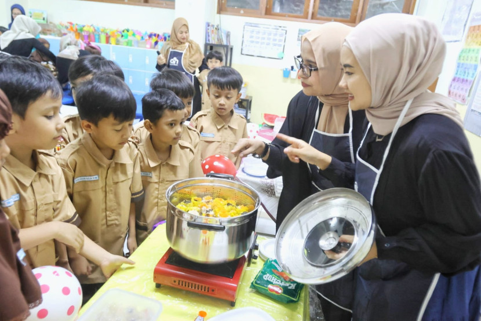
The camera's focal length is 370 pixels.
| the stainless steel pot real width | 263 mm. |
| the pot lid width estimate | 322 mm. |
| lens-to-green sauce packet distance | 1172 mm. |
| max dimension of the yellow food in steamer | 267 mm. |
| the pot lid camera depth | 1108 mm. |
